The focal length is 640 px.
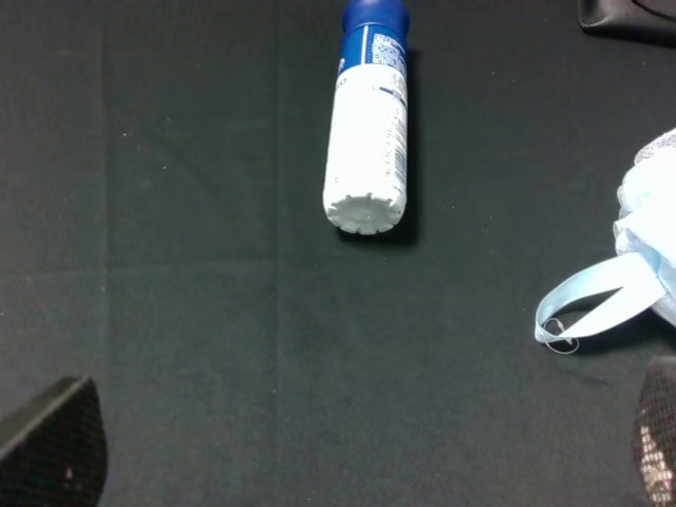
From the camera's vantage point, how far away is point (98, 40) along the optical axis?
1.619 ft

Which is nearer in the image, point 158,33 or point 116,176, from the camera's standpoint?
point 116,176

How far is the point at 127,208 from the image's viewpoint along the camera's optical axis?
1.358 ft

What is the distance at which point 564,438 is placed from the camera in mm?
343

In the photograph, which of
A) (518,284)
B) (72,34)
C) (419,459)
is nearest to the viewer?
(419,459)

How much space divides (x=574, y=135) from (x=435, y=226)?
0.128 metres

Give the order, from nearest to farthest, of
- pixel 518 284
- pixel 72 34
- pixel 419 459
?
pixel 419 459 < pixel 518 284 < pixel 72 34

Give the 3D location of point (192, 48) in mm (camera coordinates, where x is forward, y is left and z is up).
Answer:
(491, 110, 153)

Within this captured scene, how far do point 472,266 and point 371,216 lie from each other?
0.234 feet

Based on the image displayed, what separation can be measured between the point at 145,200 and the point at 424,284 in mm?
187

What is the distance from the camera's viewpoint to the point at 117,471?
33.0 centimetres

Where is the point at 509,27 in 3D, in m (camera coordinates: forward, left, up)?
(0.510, -0.136, 0.175)

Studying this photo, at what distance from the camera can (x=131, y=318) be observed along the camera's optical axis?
374 millimetres

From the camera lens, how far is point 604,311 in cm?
35.6

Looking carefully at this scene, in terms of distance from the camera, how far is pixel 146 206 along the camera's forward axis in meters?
0.415

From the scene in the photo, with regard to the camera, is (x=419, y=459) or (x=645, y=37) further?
(x=645, y=37)

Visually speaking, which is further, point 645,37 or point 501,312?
point 645,37

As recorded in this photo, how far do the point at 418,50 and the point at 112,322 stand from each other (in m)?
0.300

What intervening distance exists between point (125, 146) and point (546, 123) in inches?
11.58

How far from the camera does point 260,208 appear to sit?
416mm

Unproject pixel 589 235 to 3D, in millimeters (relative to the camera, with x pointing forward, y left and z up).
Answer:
(410, -160, 10)

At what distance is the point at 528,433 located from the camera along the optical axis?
34.4 centimetres

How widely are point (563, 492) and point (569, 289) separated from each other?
110mm
